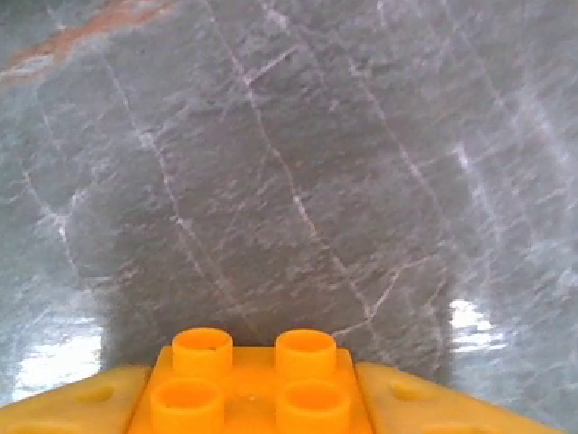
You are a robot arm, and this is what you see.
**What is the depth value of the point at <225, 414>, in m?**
0.078 metres

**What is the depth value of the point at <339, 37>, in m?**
0.089 metres

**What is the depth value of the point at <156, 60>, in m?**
0.090 metres

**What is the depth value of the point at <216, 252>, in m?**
0.096 metres

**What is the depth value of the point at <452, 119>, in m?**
0.091 metres

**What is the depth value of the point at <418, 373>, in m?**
0.101 metres

